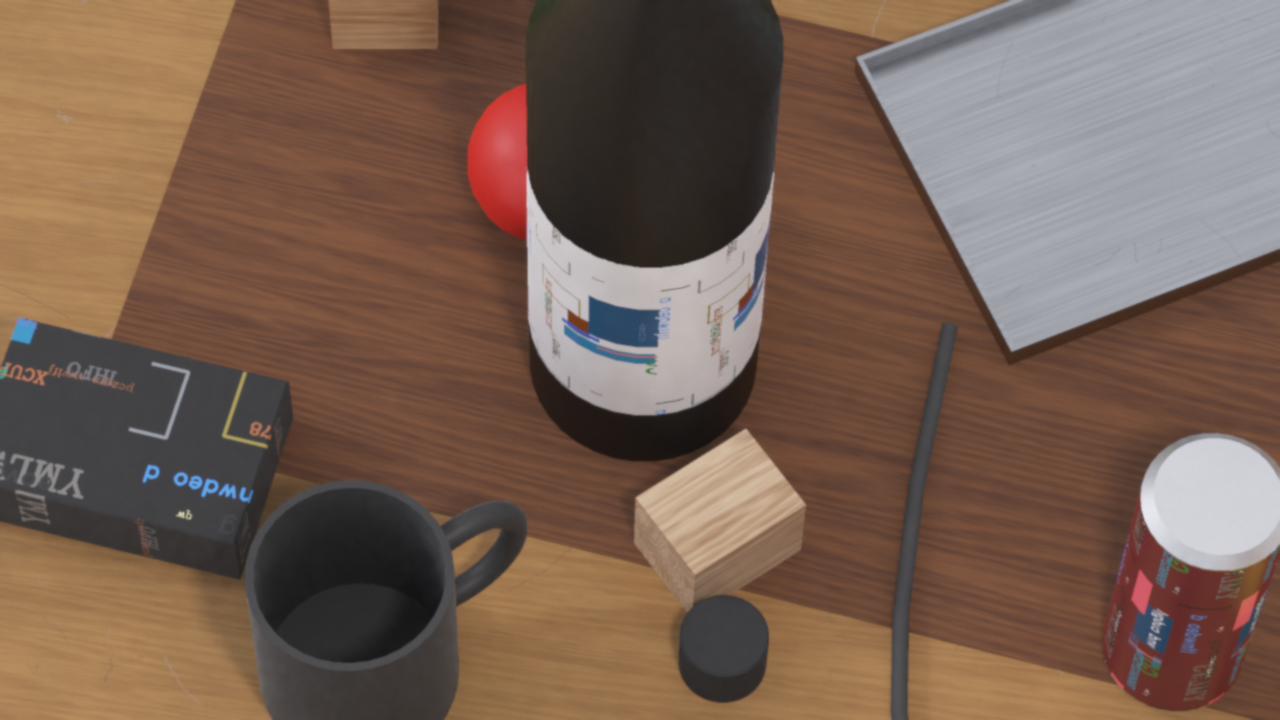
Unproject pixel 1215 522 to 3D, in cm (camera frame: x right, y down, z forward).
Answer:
(20.0, 5.6, 155.8)

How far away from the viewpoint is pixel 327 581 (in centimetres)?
167.7

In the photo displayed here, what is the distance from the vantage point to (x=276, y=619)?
65.65 inches

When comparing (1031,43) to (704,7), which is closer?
(704,7)

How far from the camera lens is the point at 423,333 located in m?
1.738

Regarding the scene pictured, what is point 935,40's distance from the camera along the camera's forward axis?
5.890ft

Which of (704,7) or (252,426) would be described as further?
(252,426)

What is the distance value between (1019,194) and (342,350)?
0.896 ft

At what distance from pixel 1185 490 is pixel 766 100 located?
8.01 inches

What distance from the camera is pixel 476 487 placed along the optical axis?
1708 millimetres

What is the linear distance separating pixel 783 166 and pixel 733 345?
0.452 feet

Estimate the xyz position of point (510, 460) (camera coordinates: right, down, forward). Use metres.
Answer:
(-0.049, 0.038, 1.713)

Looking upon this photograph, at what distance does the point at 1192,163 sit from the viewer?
1775 mm

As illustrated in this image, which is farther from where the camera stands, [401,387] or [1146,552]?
[401,387]

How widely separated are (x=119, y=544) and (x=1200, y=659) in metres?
0.405

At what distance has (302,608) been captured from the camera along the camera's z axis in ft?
5.511

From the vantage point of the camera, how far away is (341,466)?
5.613ft
